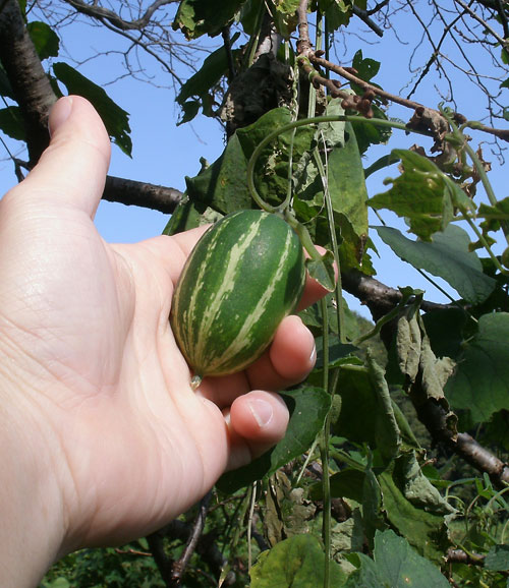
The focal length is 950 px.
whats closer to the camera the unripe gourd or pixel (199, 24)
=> The unripe gourd
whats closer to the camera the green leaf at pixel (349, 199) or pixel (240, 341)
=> Pixel (240, 341)
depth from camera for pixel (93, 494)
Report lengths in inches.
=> 13.0 inches
